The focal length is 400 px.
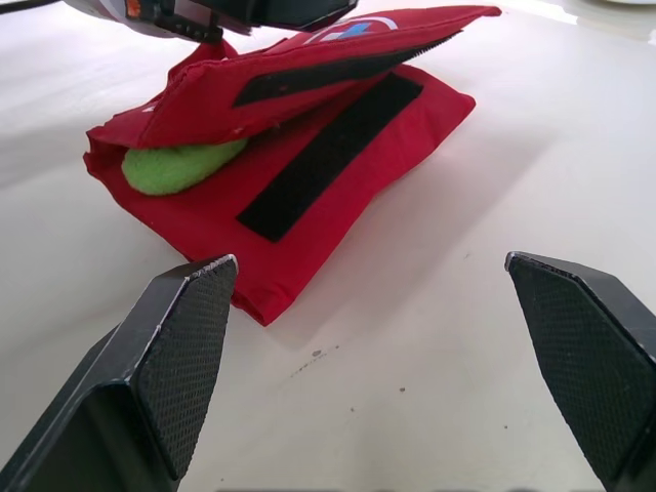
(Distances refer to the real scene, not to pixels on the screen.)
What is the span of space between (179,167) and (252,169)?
0.122 ft

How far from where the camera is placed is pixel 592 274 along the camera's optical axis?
77mm

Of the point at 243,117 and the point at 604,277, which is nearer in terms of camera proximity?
the point at 604,277

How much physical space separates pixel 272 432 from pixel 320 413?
0.02m

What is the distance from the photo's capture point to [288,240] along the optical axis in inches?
7.34

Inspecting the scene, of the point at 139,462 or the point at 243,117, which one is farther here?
the point at 243,117

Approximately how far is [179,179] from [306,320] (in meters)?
0.10

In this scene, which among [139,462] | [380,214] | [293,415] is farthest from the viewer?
[380,214]

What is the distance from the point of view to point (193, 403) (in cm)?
7.3

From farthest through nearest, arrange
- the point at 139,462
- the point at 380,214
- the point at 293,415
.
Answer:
the point at 380,214 → the point at 293,415 → the point at 139,462

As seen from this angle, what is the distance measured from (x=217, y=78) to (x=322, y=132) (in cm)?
7.8

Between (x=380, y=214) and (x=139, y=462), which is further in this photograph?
(x=380, y=214)

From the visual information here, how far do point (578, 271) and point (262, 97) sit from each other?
5.76 inches

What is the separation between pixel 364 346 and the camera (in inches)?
6.63

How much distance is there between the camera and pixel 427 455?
0.14 m

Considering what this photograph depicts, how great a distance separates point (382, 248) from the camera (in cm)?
20.2

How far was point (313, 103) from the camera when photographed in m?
0.21

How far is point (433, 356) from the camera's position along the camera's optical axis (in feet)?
0.53

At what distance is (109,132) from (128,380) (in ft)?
0.65

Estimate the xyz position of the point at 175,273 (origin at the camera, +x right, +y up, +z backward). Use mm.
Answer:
(-32, -6, -82)

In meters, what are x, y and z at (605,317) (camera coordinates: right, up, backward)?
(0.046, -0.012, -0.067)

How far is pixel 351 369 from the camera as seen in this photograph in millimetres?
162

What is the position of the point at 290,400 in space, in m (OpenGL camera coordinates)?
(-0.015, -0.060, -0.156)
